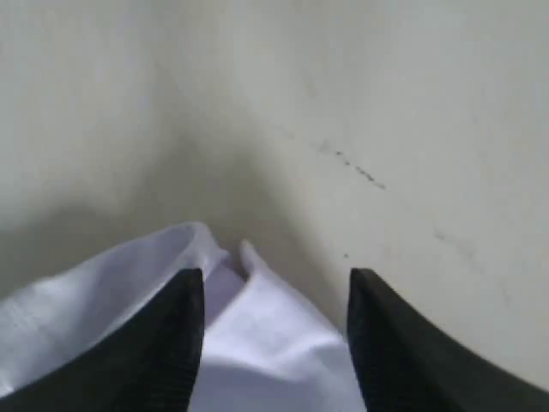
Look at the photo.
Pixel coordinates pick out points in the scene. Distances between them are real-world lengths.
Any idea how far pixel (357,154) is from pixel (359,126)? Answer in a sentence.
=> The Euclidean distance from pixel (357,154) to pixel (359,126) measures 1.0 centimeters.
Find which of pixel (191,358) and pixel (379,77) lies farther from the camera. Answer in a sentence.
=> Comparing pixel (379,77) and pixel (191,358), the more distant object is pixel (379,77).
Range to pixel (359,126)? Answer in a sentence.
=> The range from the camera to pixel (359,126) is 15.0 centimeters.
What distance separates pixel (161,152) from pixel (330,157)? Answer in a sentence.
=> The actual distance between pixel (161,152) and pixel (330,157) is close to 6.2 centimeters.
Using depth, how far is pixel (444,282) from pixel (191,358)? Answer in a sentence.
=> Pixel (444,282) and pixel (191,358) are 9.3 centimeters apart.
